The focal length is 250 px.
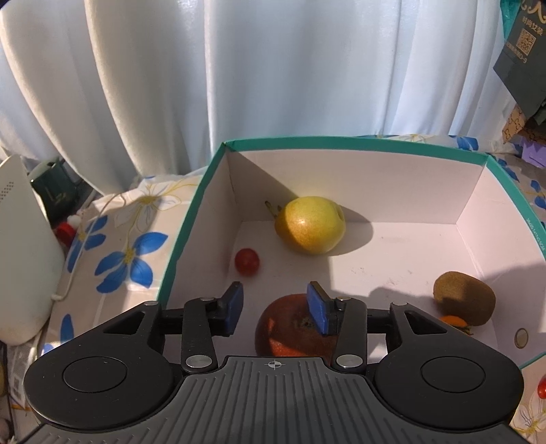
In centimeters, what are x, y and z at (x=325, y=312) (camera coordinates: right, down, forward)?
(2.2, 3.7, 10.4)

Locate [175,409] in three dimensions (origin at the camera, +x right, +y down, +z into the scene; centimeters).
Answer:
(-2.0, 3.8, 4.0)

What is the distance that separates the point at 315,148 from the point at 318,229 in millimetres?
73

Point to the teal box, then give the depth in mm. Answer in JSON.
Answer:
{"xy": [191, 218], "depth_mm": 165}

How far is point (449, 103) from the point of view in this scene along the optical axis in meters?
0.384

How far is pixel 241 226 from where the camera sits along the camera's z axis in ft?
0.960

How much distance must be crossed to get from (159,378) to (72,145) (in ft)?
1.282

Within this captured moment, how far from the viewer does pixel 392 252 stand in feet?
0.832

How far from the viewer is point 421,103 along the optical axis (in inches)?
15.44

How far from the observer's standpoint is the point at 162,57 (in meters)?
0.266

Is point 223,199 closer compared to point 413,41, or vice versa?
point 223,199

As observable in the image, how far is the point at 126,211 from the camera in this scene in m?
0.330

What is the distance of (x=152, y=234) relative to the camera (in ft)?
0.973

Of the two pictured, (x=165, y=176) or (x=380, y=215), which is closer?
(x=380, y=215)

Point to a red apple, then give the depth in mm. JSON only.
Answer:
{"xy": [290, 336], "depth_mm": 154}

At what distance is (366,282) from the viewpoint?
23.4cm

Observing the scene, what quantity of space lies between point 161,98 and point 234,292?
317 mm

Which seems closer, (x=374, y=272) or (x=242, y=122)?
(x=374, y=272)

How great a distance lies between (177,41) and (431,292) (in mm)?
426
